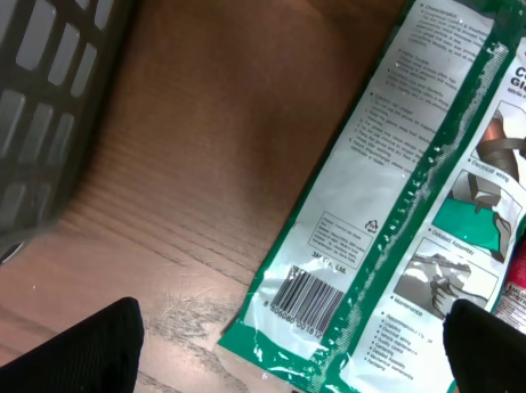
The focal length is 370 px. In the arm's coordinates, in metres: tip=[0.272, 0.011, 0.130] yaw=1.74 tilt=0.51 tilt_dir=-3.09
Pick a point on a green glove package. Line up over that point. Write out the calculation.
Green glove package: pixel (487, 86)
Going straight down, the gripper lands at: (272, 257)
Gap right in the picture ≈ 0.128 m
Gap up in the picture ≈ 0.105 m
Picture right, in the arm's axes = (cos(yaw), sin(yaw)) = (cos(1.74), sin(1.74)) = (-0.168, 0.986)
Picture up, in the arm's axes = (-sin(yaw), cos(yaw)) = (-0.986, -0.168)
Move = gap right · picture right + gap up · picture up = 0.128 · (-0.168, 0.986) + 0.105 · (-0.986, -0.168) = (-0.125, 0.109) m
Goal = tip + move = (0.272, 0.011) + (-0.125, 0.109) = (0.147, 0.120) m
Distance to move = √((-0.125)² + 0.109²) = 0.166 m
Lined up before the move (within 0.02 m)? 0.166 ≥ 0.02, so no
